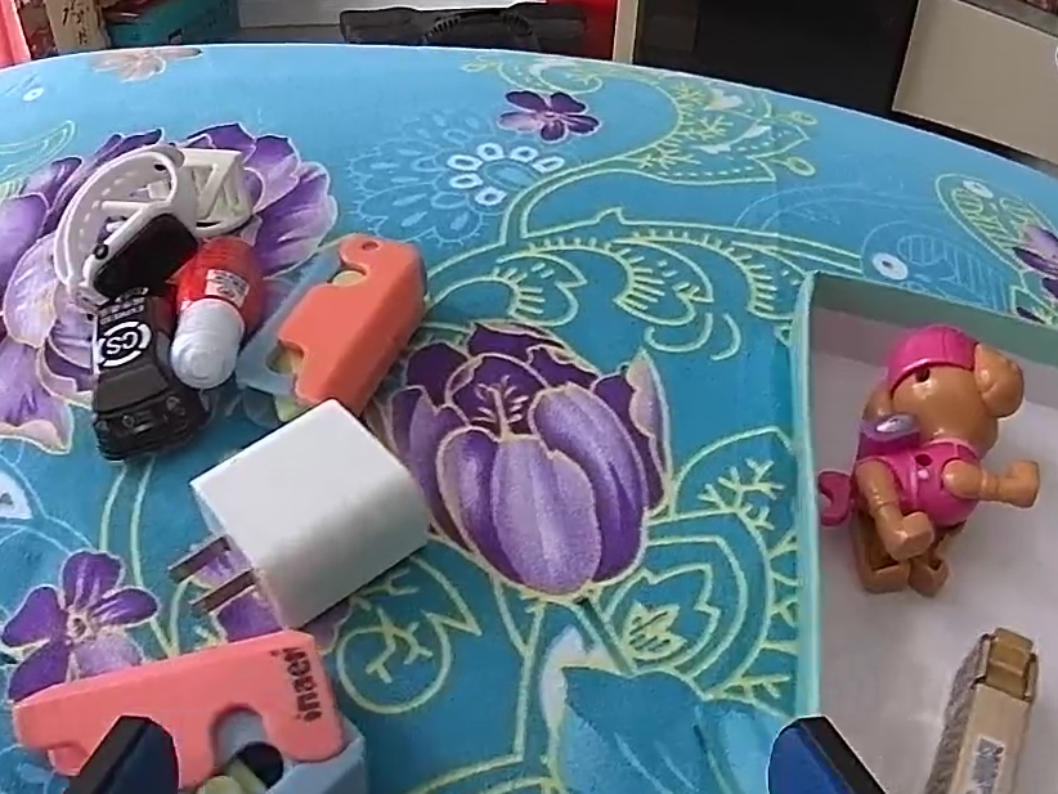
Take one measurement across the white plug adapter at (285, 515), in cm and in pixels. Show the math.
Physical size: about 4.3 cm
Edge pixels: (244, 450), (340, 602)
Apparent size = sqrt((340 - 244)^2 + (602 - 450)^2) = 180 px
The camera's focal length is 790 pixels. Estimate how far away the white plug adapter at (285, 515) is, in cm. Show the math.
Depth = focal length * physical size / apparent size = 790 * 4.3 / 180 = 18.9 cm
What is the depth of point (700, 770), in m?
0.157
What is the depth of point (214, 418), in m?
0.221
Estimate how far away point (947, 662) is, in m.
0.166
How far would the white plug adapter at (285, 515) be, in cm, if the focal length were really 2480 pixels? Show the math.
Depth = focal length * physical size / apparent size = 2480 * 4.3 / 180 = 59.2 cm
